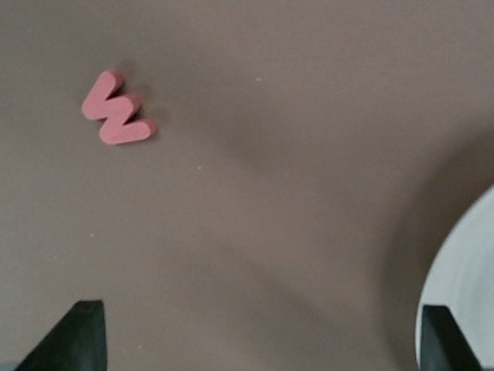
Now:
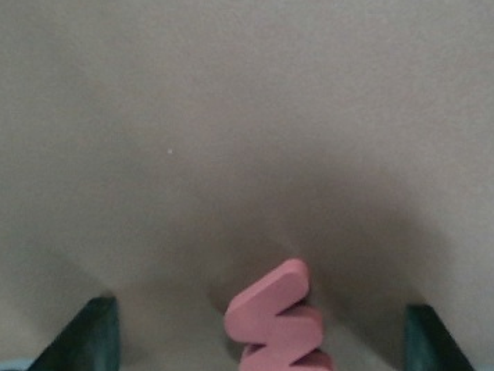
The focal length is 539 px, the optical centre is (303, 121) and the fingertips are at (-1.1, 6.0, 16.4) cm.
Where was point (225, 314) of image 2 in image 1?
[82, 106]
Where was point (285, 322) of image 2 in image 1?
[113, 102]
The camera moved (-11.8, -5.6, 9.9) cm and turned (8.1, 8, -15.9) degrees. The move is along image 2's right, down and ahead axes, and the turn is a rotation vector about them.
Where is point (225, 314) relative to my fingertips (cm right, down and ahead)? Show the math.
In image 1: (82, 106)
Lens distortion: small
With the camera's turn undone = (82, 106) rotated by (-8.1, -8, 15.9) degrees = (-7, 108)
Disparity in x = -7 - 225 = -232 px
Pixels from centre = -7 - 303 = -310 px
Depth = (focal length * move right - pixels from centre * move ahead) / disparity = (539 * (-11.8) - (-310) * 9.9) / (-232) = (-6360.2 - (-3069)) / (-232) = -3291.2 / (-232) = 14.2 cm
Right of the camera = (x - centre x) * depth / focal length = (225 - 303) * 14.2 / 539 = -2.1 cm
Down from the camera = (y - centre y) * depth / focal length = (314 - 121) * 14.2 / 539 = 5.1 cm
From the fingertips = (right, down, depth) - fingertips = (-2.1, 5.1, 14.2) - (-1.1, 6.0, 16.4) = (-1.0, -0.9, -2.2) cm
Between the fingers? maybe
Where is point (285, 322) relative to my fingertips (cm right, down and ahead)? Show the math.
In image 1: (113, 102)
Lens distortion: small
With the camera's turn undone = (113, 102) rotated by (-8.1, -8, 15.9) degrees = (28, 113)
Disparity in x = 28 - 285 = -257 px
Pixels from centre = 28 - 303 = -275 px
Depth = (focal length * move right - pixels from centre * move ahead) / disparity = (539 * (-11.8) - (-275) * 9.9) / (-257) = (-6360.2 - (-2722.5)) / (-257) = -3637.7 / (-257) = 14.2 cm
Right of the camera = (x - centre x) * depth / focal length = (285 - 303) * 14.2 / 539 = -0.5 cm
Down from the camera = (y - centre y) * depth / focal length = (322 - 121) * 14.2 / 539 = 5.3 cm
From the fingertips = (right, down, depth) - fingertips = (-0.5, 5.3, 14.2) - (-1.1, 6.0, 16.4) = (0.6, -0.7, -2.2) cm
Between the fingers? yes
